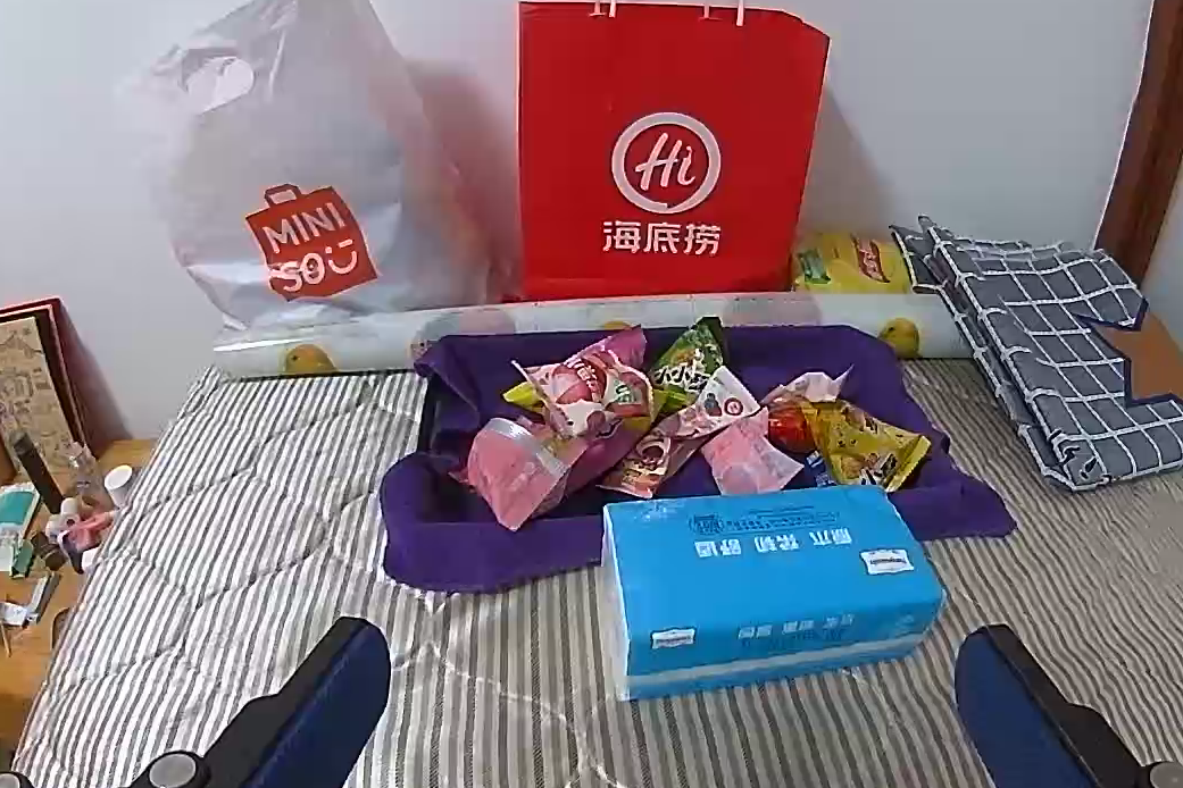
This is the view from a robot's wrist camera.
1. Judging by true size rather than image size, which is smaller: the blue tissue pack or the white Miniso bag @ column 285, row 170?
The blue tissue pack
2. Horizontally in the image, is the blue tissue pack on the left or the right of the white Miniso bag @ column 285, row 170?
Right
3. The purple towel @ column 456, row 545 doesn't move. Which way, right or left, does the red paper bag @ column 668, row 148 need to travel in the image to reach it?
Left
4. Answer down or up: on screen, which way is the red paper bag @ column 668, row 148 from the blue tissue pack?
Up
